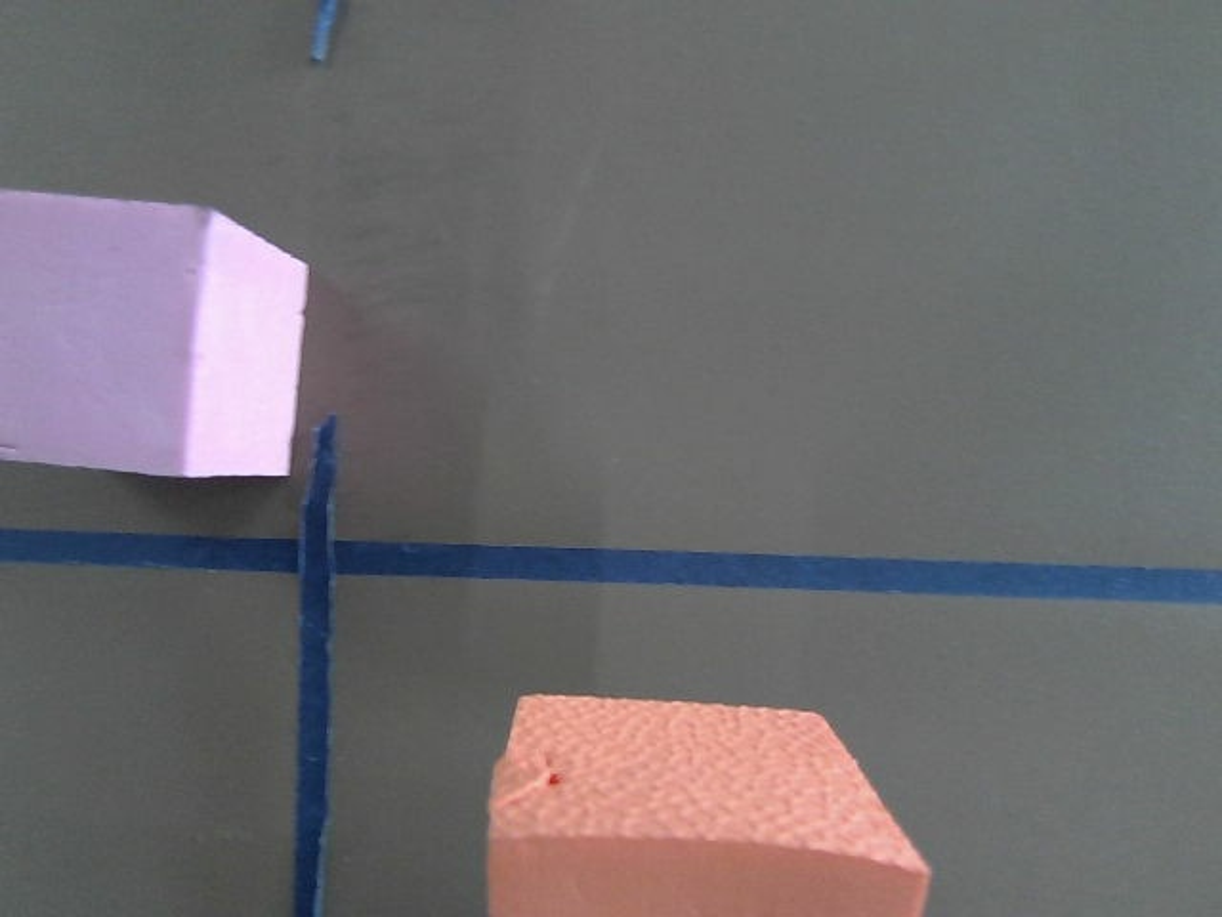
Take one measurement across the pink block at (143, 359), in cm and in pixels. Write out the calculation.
True size: about 5.9 cm
Edges: (134, 473), (157, 203)
Apparent size = sqrt((157 - 134)^2 + (473 - 203)^2) = 271 px
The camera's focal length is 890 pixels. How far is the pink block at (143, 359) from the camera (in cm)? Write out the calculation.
Distance = focal length * true size / apparent size = 890 * 5.9 / 271 = 19.4 cm
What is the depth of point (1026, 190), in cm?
25.3
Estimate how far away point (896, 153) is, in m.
0.253
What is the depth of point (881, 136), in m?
0.253
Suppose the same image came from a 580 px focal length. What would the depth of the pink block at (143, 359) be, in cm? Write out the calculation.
Distance = focal length * true size / apparent size = 580 * 5.9 / 271 = 12.6 cm
